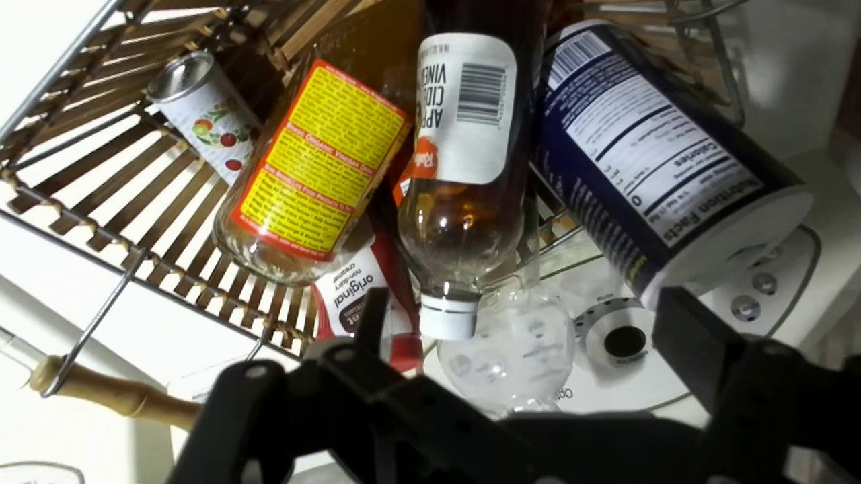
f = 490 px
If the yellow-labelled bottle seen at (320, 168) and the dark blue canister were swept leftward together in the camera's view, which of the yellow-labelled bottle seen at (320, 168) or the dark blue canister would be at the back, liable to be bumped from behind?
the dark blue canister
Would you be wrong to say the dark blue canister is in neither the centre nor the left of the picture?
no
